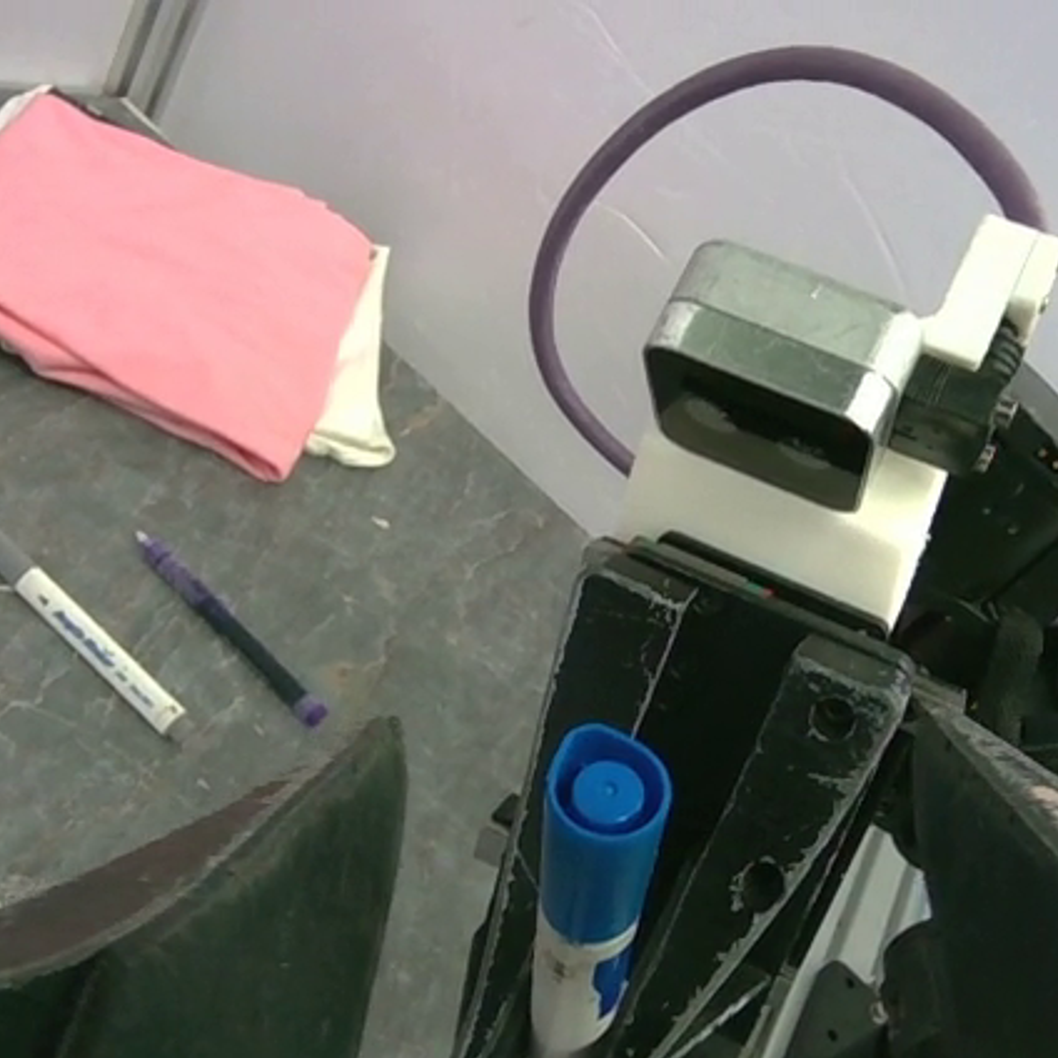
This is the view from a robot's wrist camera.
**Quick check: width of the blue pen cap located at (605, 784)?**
1.4 cm

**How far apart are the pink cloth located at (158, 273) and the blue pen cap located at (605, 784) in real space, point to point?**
54.8 cm

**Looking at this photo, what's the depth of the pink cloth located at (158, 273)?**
57.0 cm

